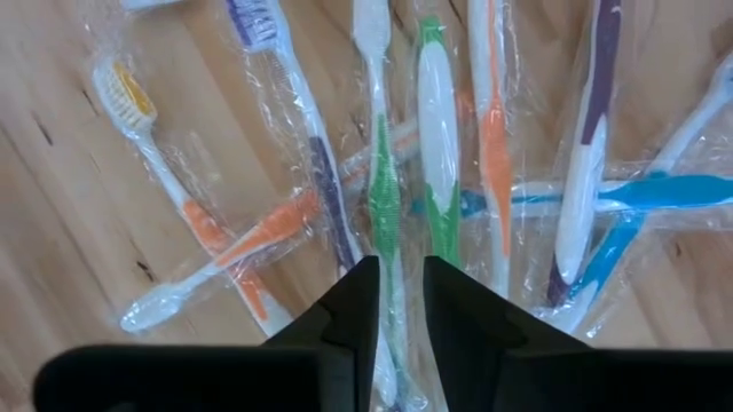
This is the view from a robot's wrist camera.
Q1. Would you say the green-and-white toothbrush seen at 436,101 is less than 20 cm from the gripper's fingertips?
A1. Yes

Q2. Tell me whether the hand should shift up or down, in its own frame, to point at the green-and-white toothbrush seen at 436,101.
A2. Up

